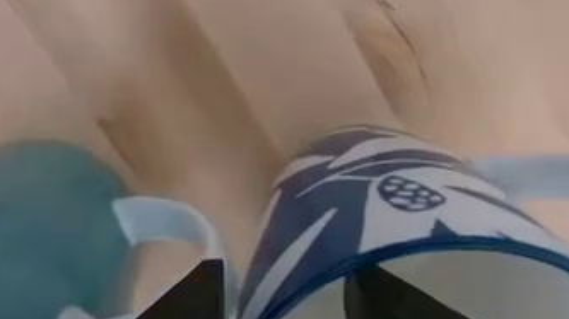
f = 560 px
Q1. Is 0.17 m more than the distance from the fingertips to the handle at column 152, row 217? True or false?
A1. true

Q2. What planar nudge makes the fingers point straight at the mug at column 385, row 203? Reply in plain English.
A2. The planar move that aligns the end effector with the mug at column 385, row 203 is 0.018 m right and 0.015 m up.

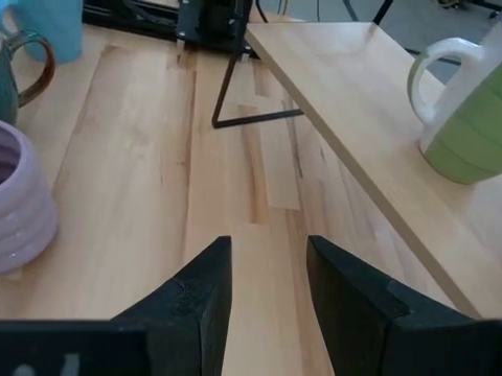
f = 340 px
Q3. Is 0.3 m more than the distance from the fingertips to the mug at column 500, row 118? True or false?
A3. true

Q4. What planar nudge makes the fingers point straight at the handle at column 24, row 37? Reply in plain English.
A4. The planar move that aligns the end effector with the handle at column 24, row 37 is 0.217 m left and 0.081 m up.

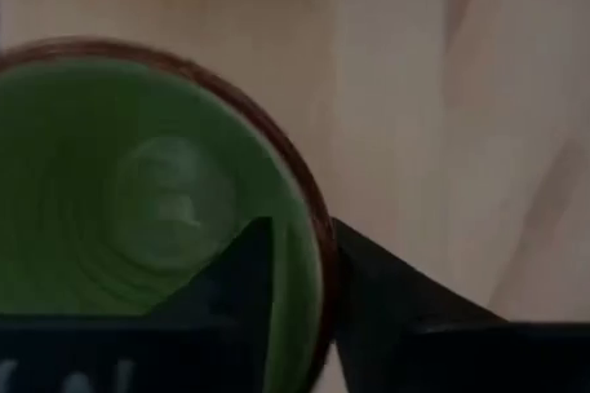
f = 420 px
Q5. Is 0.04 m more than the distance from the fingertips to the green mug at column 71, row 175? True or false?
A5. false

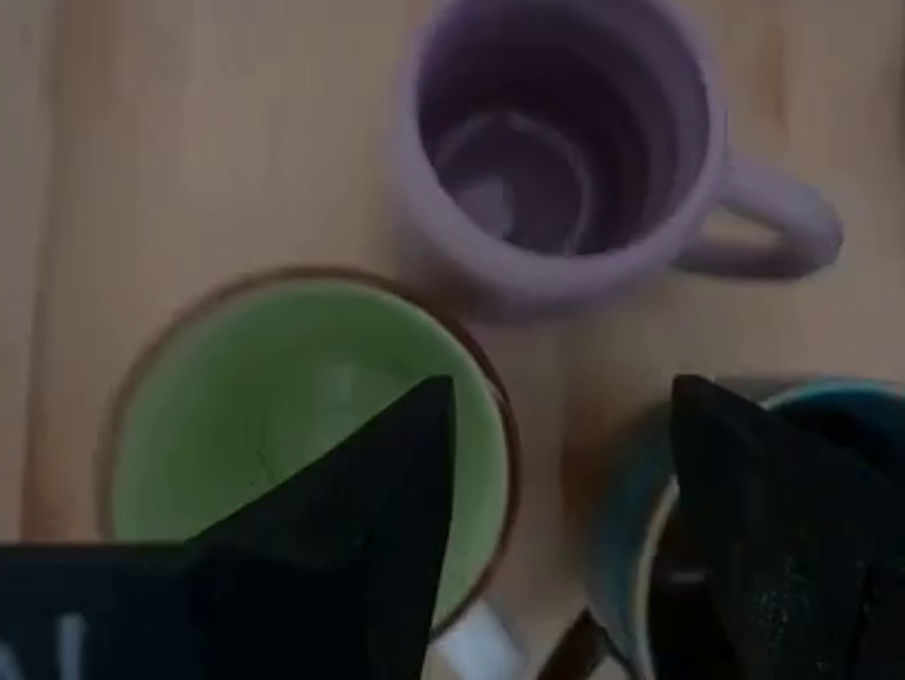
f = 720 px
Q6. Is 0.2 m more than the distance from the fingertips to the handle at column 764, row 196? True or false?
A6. true

